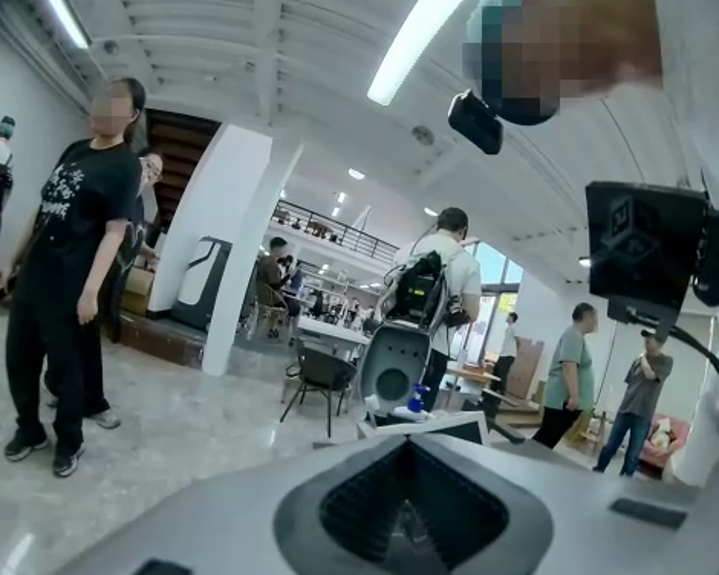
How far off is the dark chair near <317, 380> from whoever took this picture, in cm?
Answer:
I'd say 161.6 cm.
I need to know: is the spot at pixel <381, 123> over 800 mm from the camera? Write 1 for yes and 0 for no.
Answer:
1
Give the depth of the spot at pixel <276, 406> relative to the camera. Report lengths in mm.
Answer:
1678 mm or so.
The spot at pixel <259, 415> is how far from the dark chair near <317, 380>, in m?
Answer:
~0.505 m
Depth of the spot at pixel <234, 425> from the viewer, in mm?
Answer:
It's 1309 mm away.
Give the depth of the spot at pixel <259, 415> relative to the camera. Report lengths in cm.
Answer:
150.0 cm from the camera.
